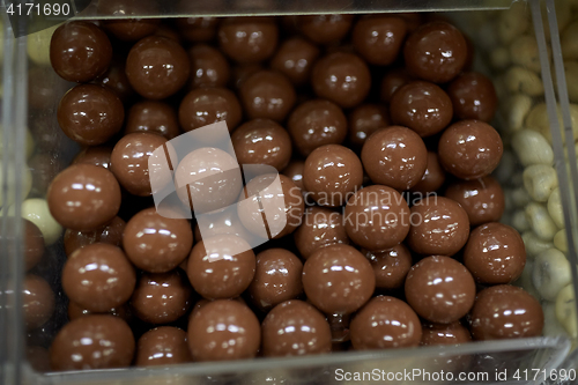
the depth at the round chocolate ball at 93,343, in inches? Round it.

Approximately 7 inches.

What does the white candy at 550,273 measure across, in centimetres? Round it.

Maybe 1 centimetre.

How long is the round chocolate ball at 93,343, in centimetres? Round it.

2 centimetres or so.

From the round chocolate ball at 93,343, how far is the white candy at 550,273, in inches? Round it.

About 5 inches apart.

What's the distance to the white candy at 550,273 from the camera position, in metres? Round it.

About 0.20 metres from the camera.

